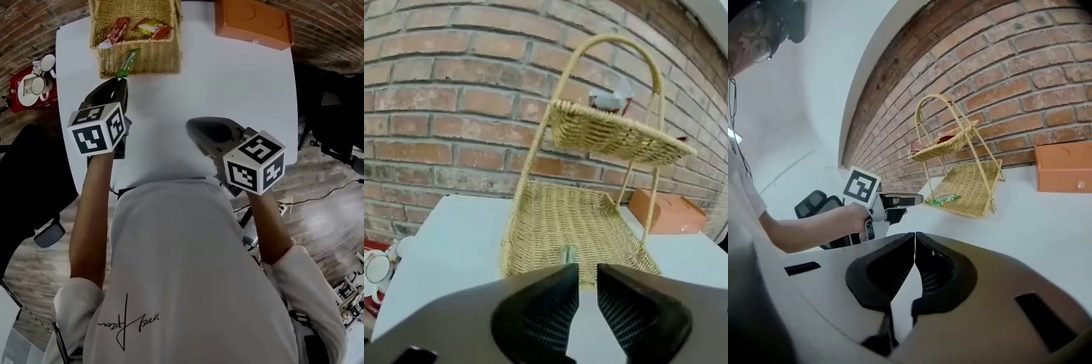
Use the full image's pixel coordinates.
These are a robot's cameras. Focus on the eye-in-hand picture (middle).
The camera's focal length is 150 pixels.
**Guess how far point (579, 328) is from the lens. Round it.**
0.13m.

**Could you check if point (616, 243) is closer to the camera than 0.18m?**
No.

